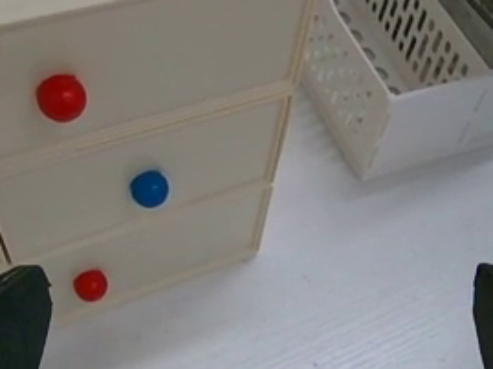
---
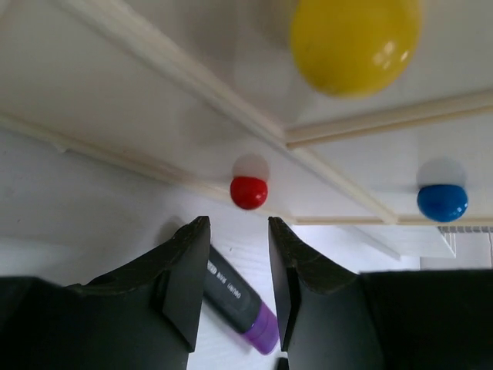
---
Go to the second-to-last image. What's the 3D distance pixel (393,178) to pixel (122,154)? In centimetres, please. I get 25.8 centimeters.
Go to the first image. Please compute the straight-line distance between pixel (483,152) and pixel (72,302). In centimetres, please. Roughly 33.0 centimeters.
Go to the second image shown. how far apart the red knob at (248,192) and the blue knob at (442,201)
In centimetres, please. I get 8.4 centimeters.
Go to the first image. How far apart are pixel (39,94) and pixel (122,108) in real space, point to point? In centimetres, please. I get 4.1 centimeters.
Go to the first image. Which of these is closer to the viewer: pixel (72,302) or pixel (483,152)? Pixel (72,302), I think.
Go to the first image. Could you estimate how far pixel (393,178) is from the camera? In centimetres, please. Around 53.3 centimeters.
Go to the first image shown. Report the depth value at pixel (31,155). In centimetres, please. 31.0 centimeters.
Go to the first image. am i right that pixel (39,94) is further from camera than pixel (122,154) no
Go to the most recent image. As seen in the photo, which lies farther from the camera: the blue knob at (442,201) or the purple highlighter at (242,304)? The more distant is the purple highlighter.
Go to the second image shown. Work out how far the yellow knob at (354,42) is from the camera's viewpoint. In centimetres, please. It's about 4.4 centimeters away.
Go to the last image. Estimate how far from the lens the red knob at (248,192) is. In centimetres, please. Approximately 14.5 centimeters.
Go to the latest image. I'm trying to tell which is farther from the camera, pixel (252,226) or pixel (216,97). Pixel (252,226) is the more distant one.
